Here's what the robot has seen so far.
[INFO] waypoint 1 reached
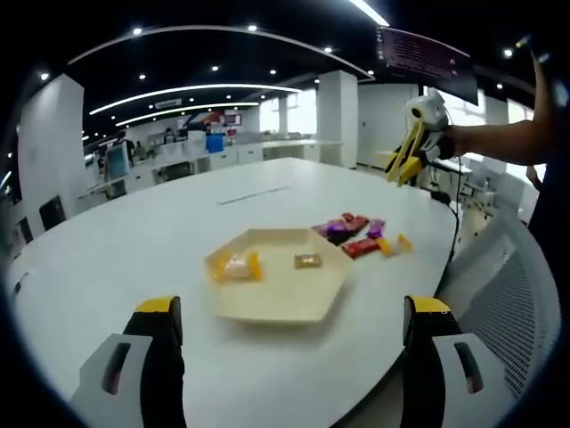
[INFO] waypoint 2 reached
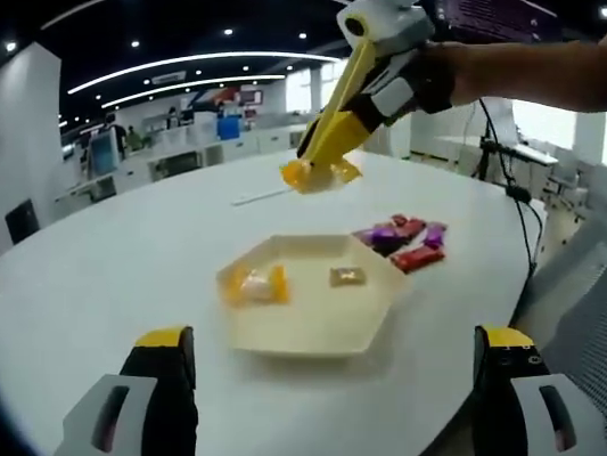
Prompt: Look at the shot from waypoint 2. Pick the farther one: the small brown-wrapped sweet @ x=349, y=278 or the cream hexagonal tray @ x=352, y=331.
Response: The small brown-wrapped sweet sits farther back.

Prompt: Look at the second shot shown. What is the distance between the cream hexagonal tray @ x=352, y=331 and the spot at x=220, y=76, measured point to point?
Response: Around 690 cm, point to point.

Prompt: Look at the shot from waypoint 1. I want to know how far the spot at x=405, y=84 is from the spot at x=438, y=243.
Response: About 505 cm, straight-line.

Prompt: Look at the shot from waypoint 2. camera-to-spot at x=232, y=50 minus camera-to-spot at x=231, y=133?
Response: Looks like 165 cm.

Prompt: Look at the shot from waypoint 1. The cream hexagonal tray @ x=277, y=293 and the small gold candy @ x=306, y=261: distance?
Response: About 8 cm apart.

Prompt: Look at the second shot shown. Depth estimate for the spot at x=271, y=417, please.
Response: About 15 cm.

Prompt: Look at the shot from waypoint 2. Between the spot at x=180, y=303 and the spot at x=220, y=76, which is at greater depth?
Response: The spot at x=220, y=76 is the farther one.

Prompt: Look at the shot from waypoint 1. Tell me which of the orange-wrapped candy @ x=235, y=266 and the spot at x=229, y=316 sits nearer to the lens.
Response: The spot at x=229, y=316 is nearer.

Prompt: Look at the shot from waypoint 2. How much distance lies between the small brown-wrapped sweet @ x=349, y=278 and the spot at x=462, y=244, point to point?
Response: Around 23 cm.

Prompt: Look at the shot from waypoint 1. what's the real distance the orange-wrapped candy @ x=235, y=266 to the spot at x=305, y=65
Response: Approximately 504 cm.

